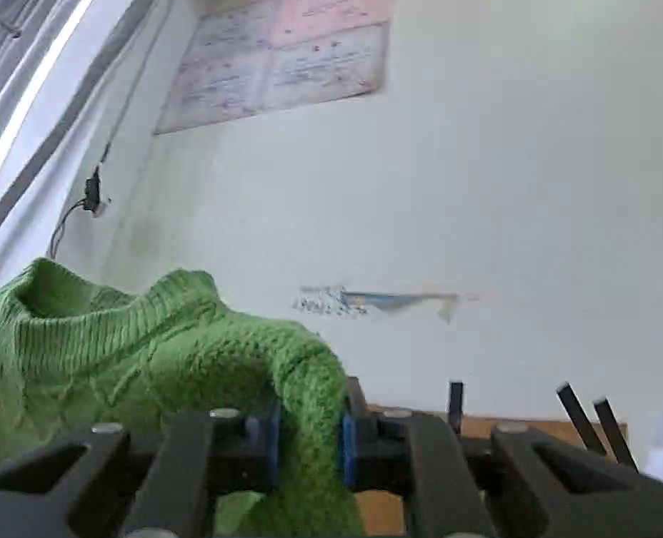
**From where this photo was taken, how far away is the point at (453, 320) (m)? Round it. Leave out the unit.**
0.64

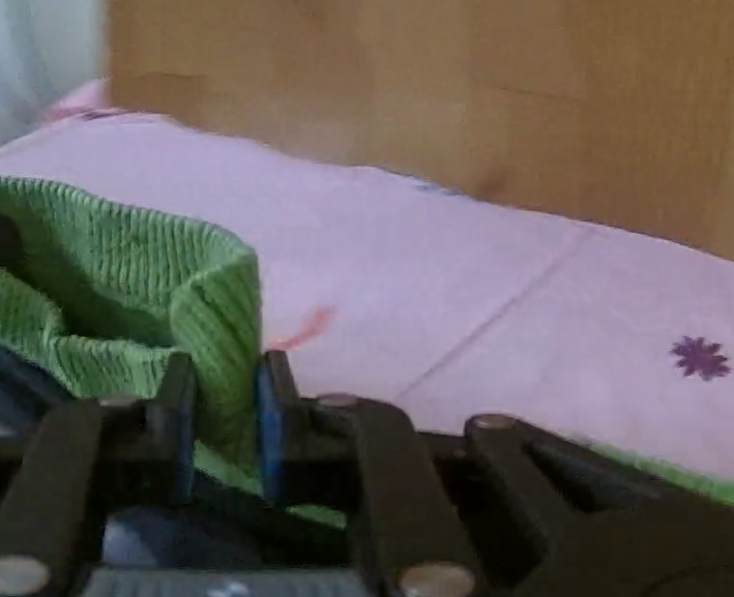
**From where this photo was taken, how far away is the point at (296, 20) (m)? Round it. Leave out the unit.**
0.48

